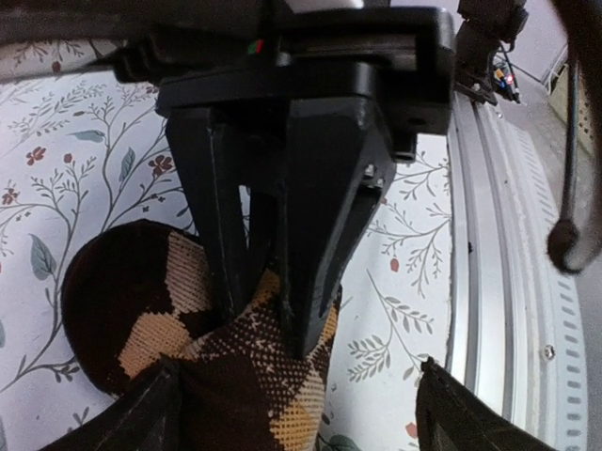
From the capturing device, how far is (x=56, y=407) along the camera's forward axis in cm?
9.2

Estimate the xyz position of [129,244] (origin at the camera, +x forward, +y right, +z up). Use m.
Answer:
(0.117, -0.068, -0.010)

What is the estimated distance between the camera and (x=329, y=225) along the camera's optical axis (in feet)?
0.256

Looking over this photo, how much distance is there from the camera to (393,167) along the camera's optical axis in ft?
0.376

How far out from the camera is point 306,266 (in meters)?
0.083

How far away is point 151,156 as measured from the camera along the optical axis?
0.180m

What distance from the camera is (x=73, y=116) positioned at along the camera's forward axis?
189 millimetres

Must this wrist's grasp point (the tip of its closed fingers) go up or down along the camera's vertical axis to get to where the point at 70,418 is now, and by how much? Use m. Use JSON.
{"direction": "down", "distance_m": 0.030}

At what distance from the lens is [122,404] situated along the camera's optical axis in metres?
0.064

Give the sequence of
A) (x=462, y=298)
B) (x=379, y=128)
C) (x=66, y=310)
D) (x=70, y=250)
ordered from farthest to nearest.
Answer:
(x=462, y=298) > (x=70, y=250) > (x=66, y=310) > (x=379, y=128)

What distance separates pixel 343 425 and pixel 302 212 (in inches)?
3.84

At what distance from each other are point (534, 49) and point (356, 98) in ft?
2.272

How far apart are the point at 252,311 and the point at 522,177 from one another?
0.284 metres

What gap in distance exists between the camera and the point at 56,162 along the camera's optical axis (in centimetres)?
16.3

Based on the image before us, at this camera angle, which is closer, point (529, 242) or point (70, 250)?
point (70, 250)

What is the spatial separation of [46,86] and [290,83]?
0.270 meters

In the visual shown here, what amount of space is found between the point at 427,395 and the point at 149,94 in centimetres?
25.4

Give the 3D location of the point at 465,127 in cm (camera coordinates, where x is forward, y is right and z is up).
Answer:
(28.0, 16.6, 9.3)

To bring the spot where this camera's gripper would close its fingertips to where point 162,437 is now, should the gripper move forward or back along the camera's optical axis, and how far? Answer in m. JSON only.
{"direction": "back", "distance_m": 0.018}

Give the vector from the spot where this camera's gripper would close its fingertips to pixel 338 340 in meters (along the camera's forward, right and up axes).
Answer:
(0.044, 0.018, -0.002)

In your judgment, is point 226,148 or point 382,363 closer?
point 226,148

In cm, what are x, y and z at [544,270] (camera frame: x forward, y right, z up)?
(18.8, 18.3, -3.6)

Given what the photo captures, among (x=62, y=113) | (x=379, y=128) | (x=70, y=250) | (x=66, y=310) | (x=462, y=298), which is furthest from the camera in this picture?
(x=62, y=113)

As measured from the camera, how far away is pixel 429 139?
9.85 inches

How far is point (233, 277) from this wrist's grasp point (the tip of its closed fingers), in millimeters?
40

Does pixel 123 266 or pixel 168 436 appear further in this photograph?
pixel 123 266

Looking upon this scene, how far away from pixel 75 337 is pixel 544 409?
23.9cm
